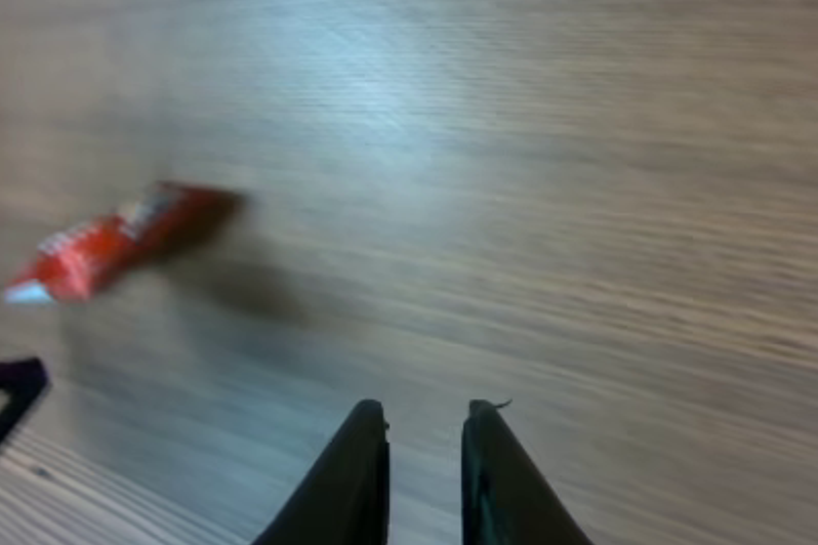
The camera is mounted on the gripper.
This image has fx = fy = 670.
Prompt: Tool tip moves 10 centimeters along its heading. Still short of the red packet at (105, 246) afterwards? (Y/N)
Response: Y

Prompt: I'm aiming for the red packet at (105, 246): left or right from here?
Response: Left

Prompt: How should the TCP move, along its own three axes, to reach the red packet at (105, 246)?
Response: Left: 14.4 centimeters, then down: 7.6 centimeters, then forward: 18.6 centimeters

